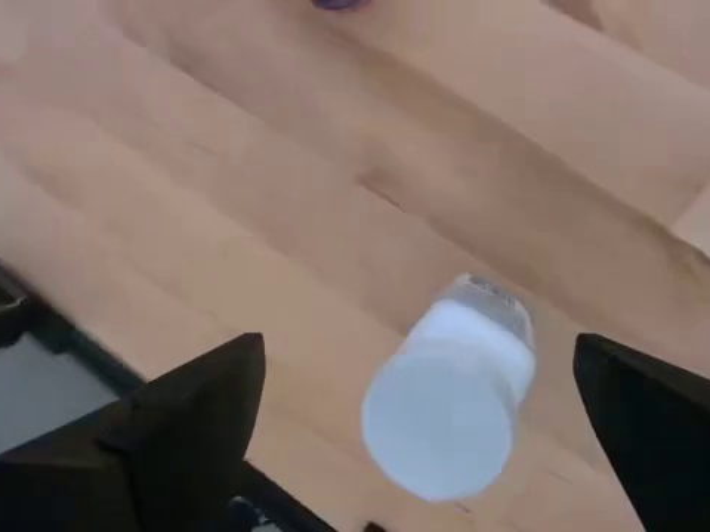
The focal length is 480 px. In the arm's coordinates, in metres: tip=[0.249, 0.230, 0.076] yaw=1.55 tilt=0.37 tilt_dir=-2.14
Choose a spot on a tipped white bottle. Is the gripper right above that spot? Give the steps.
Tipped white bottle: pixel (445, 390)
Going straight down, the gripper lands at: (448, 319)
Error right in the picture ≈ 0.003 m
Error up in the picture ≈ -0.012 m
Picture right, in the arm's axes = (cos(yaw), sin(yaw)) = (cos(1.55), sin(1.55)) = (0.021, 1.000)
Picture up, in the arm's axes = (-sin(yaw), cos(yaw)) = (-1.000, 0.021)
Move = error right × picture right + error up × picture up = 0.003 × (0.021, 1.000) + (-0.012) × (-1.000, 0.021) = (0.012, 0.003) m
New position = tip + move = (0.249, 0.230) + (0.012, 0.003) = (0.261, 0.233) m
Length of the move = √(0.012² + 0.003²) = 0.012 m
Lined up (within 0.02 m)? 0.012 < 0.02, so yes
